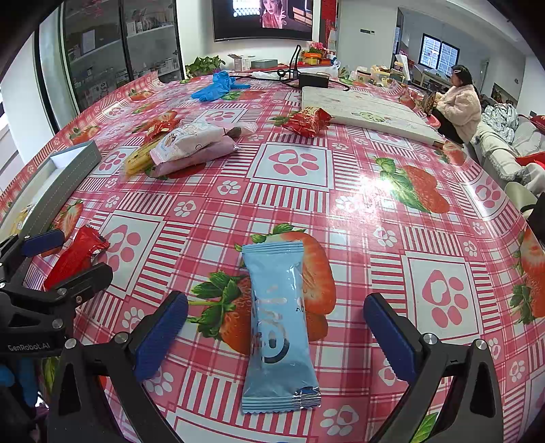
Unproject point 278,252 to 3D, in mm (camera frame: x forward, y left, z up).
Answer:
(117, -2, -11)

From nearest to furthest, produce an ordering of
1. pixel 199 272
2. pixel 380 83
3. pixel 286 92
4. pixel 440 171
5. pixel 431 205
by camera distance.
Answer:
pixel 199 272
pixel 431 205
pixel 440 171
pixel 286 92
pixel 380 83

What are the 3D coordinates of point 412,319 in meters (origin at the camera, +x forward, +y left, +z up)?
(0.099, -0.082, -0.052)

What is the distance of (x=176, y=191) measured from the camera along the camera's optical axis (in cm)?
16.5

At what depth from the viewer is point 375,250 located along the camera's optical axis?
129 millimetres

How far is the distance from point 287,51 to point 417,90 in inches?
85.59

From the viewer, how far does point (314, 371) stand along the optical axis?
79mm

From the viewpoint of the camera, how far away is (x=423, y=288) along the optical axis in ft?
0.36

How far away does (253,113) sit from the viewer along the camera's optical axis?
27.2cm

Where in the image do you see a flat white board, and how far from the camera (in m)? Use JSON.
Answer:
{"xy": [368, 109], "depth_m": 0.281}

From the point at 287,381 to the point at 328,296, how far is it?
0.05 meters

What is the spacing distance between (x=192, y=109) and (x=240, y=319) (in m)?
0.35

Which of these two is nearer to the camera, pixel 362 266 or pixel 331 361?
pixel 331 361

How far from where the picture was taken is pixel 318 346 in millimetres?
94

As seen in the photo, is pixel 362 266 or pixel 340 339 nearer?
pixel 340 339

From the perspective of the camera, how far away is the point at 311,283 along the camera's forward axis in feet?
0.38

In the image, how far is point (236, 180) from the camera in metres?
0.17

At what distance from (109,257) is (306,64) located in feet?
10.45

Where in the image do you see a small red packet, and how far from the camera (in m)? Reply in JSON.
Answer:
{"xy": [307, 121], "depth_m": 0.201}

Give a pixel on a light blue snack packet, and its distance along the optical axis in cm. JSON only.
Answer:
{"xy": [278, 327], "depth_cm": 8.8}
